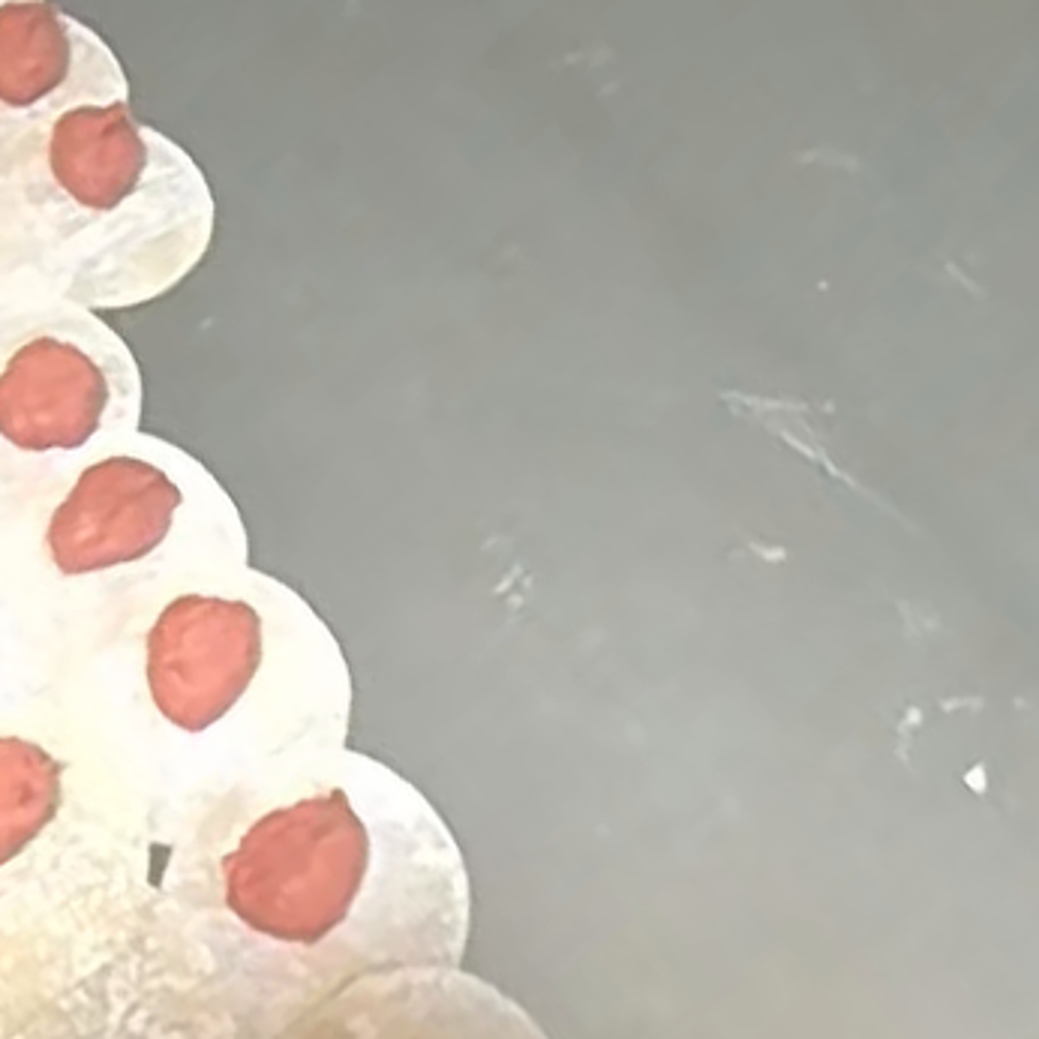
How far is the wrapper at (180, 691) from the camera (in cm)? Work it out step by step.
Endpoints: (100, 751), (327, 625)
Physical size ≈ 7.6 cm
Apparent size = √((327 - 100)² + (751 - 625)²) = 260 px
Focal length ≈ 1910 px
Depth = focal length × physical size / apparent size = 1910 × 7.6 / 260 = 55.8 cm
